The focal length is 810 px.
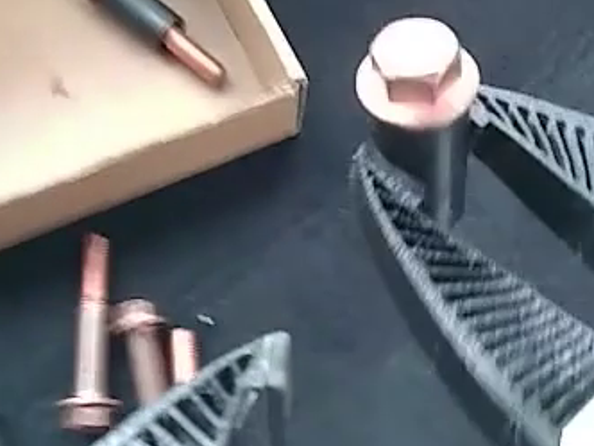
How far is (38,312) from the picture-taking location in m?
0.320

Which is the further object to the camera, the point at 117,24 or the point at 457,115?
the point at 117,24

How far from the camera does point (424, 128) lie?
14.8 centimetres

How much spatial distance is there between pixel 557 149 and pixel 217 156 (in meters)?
0.205

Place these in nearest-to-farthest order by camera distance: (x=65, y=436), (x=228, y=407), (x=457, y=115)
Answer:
(x=228, y=407), (x=457, y=115), (x=65, y=436)

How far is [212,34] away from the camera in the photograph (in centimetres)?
37.5

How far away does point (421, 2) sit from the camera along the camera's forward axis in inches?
14.87

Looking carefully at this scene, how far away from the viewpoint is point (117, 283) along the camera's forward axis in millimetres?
325

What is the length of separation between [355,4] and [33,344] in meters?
0.202

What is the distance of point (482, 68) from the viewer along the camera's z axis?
367mm

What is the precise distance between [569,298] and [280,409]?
24.1cm

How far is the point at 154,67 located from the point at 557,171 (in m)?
0.250

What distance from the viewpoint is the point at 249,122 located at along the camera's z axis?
1.084 ft

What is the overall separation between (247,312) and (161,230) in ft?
0.163

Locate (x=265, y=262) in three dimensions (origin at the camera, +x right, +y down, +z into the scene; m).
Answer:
(-0.013, 0.016, 0.328)

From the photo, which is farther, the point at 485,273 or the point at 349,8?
the point at 349,8

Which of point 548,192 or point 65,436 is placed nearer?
point 548,192

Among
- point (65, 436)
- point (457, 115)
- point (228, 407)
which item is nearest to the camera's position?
point (228, 407)

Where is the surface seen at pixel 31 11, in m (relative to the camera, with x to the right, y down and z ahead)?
(-0.118, -0.094, 0.377)

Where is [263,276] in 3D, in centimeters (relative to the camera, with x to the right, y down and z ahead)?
(-1.3, 2.1, 32.6)

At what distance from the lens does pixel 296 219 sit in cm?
33.6

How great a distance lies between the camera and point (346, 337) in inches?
12.49

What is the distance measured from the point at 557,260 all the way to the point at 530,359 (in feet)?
0.706
